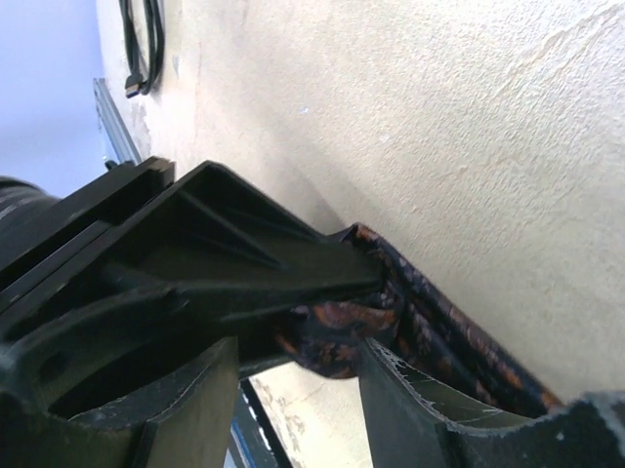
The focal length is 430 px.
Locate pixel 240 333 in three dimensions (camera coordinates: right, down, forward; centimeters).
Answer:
(-2.5, 3.5, 14.6)

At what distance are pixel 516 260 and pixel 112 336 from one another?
11.1 centimetres

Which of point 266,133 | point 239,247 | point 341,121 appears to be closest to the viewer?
point 239,247

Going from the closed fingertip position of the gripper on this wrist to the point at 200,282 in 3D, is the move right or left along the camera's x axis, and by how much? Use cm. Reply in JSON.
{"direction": "left", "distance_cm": 2.7}

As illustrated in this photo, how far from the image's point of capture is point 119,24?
0.476 meters

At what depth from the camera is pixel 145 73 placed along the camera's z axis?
1.283 feet

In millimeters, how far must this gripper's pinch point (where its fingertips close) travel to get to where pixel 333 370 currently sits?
22

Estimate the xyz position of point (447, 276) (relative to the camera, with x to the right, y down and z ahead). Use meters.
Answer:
(0.044, 0.014, 0.140)

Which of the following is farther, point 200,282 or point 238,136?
point 238,136

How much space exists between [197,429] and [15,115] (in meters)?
0.726

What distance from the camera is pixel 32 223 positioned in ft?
0.398

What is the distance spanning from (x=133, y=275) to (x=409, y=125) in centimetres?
9.8

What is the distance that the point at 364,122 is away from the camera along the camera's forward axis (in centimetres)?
15.9

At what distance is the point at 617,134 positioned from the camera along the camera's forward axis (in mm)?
90

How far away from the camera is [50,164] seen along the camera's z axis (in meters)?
0.712

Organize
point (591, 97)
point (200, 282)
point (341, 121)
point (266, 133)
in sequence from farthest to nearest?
1. point (266, 133)
2. point (341, 121)
3. point (200, 282)
4. point (591, 97)

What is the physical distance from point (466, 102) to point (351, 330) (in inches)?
3.13

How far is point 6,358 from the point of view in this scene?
0.089 m

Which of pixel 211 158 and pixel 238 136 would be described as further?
pixel 211 158

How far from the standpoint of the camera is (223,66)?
25.8 centimetres

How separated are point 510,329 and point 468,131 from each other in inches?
2.30

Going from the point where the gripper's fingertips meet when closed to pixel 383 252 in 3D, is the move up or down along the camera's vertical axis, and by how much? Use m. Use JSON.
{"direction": "up", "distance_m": 0.031}

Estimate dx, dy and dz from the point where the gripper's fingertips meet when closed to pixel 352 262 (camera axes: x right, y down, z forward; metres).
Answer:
(0.021, -0.027, 0.011)

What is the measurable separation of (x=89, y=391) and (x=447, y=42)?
14.3 cm

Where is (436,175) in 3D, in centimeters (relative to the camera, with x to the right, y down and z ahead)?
(3.9, -1.8, 13.5)

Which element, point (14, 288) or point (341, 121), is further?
point (341, 121)

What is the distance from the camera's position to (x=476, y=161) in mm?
121
